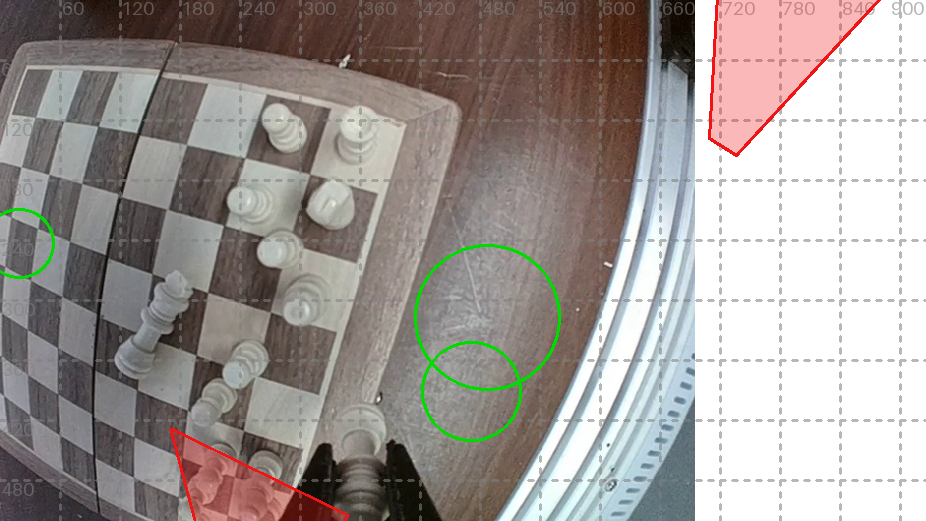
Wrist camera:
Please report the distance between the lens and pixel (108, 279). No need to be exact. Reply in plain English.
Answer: I'd estimate 0.15 metres.
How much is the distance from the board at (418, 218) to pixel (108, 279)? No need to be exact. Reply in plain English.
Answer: About 0.15 metres, straight-line.
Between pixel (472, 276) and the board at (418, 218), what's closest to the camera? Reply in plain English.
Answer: The board at (418, 218), by the look of it.
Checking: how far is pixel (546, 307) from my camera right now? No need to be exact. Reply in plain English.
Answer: Somewhere near 0.18 metres.
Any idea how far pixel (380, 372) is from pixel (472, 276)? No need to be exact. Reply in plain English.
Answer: Around 0.07 metres, point to point.
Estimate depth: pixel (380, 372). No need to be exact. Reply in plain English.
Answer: It's 0.16 metres away.
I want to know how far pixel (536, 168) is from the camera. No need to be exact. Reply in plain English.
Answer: Roughly 0.17 metres from the viewpoint.
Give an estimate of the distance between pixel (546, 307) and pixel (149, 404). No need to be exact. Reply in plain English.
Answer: About 0.21 metres, straight-line.
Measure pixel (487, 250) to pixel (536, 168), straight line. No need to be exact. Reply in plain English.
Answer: Around 0.05 metres.
